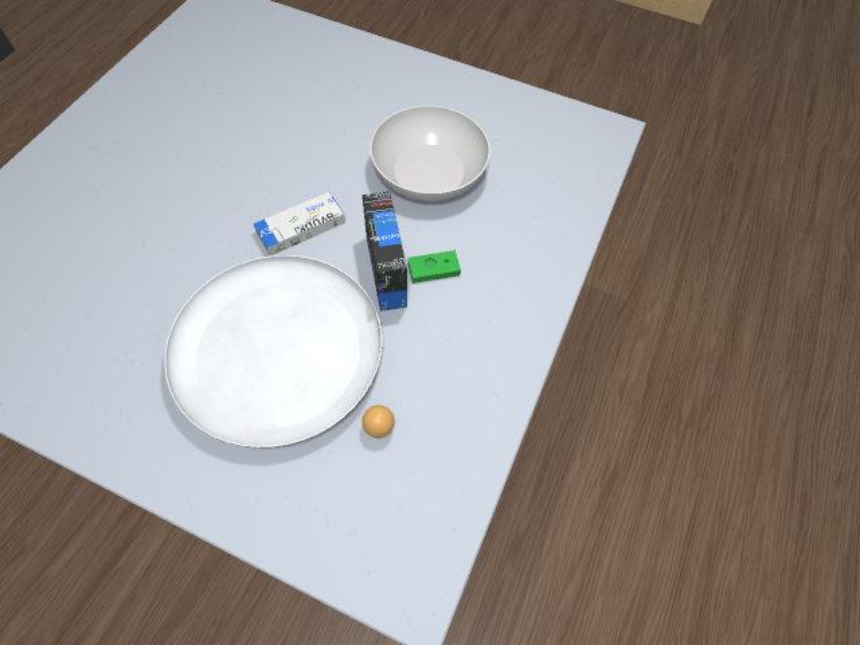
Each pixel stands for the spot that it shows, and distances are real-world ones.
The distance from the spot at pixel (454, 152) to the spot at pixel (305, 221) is 260mm.
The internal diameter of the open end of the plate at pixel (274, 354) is 258mm.
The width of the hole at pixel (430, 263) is 17mm.
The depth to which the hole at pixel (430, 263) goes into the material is 3mm.
